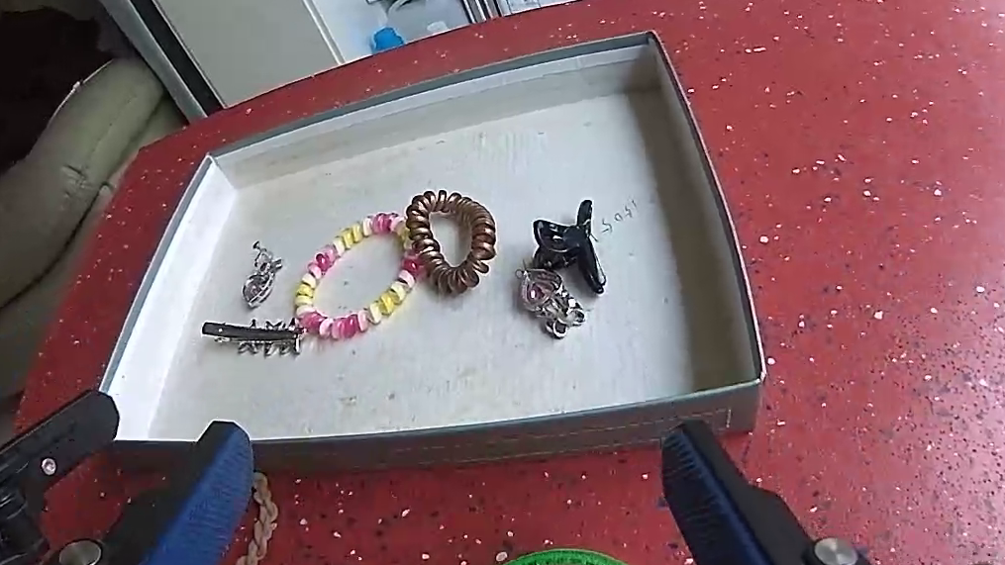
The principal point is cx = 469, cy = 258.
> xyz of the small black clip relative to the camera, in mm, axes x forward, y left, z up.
245, -44, 11
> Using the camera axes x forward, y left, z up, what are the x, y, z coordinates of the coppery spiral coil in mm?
278, -9, 24
